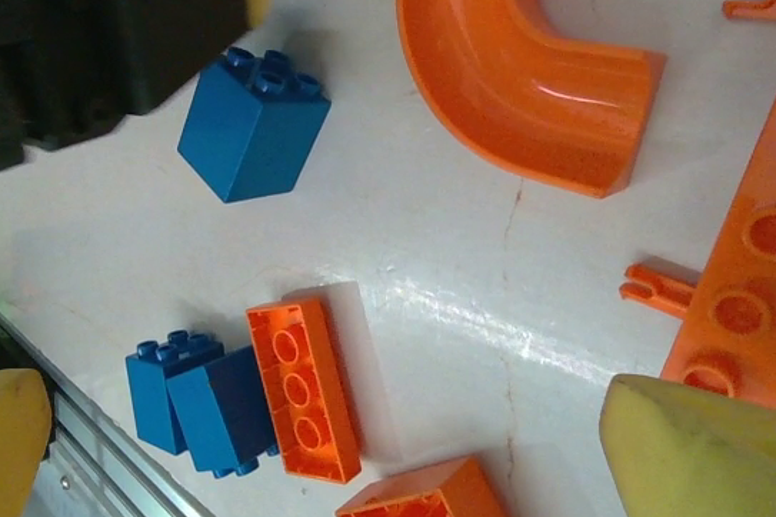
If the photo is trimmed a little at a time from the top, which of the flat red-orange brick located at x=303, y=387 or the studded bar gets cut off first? the studded bar
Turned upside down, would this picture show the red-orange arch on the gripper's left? yes
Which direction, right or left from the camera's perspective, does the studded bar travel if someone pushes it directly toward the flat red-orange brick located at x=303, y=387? left
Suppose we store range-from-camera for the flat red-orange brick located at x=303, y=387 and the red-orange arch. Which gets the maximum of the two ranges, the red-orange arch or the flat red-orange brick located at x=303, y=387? the flat red-orange brick
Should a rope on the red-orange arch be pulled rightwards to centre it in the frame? no
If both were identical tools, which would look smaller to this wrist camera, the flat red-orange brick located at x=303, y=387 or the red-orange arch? the flat red-orange brick
